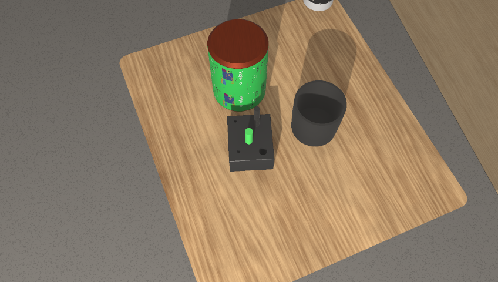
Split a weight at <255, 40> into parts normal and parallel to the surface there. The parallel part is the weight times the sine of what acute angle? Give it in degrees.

0°.

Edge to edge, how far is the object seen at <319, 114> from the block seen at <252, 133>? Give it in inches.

1 inch.

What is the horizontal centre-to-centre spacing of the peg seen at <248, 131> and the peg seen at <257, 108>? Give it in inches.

1 inch.

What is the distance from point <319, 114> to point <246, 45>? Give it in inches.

6 inches.

